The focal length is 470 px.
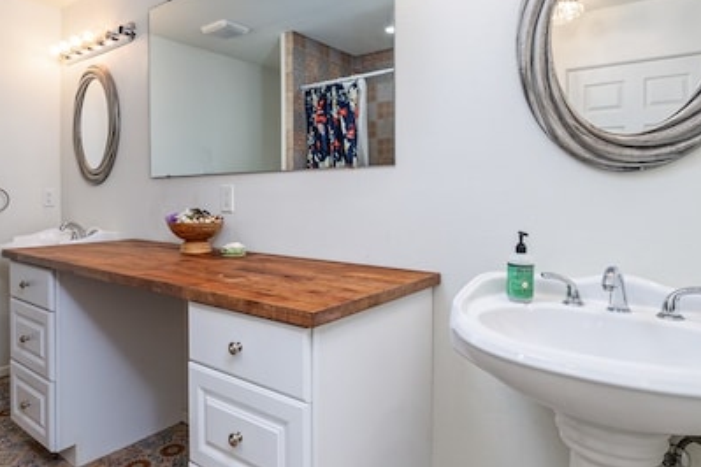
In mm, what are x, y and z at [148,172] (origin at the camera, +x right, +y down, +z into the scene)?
(-1066, -325, 2393)

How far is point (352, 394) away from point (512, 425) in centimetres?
52

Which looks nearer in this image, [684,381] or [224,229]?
[684,381]

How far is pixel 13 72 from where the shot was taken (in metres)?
2.68

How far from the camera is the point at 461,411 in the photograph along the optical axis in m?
1.48

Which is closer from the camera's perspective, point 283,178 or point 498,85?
point 498,85

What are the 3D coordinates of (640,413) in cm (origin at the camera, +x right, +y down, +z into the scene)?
(46, 28, 79)

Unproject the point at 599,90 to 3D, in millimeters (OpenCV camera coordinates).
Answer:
(625, -366, 1192)

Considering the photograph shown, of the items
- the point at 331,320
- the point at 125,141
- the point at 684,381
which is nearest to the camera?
the point at 684,381

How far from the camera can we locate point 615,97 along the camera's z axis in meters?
1.18

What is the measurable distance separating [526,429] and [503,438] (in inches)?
3.0

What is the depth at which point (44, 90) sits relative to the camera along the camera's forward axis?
9.31ft

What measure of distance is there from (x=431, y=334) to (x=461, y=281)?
202mm

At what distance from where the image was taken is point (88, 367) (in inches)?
75.4

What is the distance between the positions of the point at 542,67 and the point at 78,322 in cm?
190

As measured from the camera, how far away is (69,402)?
1861 millimetres

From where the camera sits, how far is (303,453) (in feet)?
3.55

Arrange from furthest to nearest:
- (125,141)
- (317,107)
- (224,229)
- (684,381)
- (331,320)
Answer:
(125,141), (224,229), (317,107), (331,320), (684,381)

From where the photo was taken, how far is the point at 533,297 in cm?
124

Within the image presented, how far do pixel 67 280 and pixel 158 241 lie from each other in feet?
1.91

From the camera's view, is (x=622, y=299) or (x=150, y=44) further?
(x=150, y=44)

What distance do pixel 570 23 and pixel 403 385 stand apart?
3.52 feet

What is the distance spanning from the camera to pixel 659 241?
3.82ft
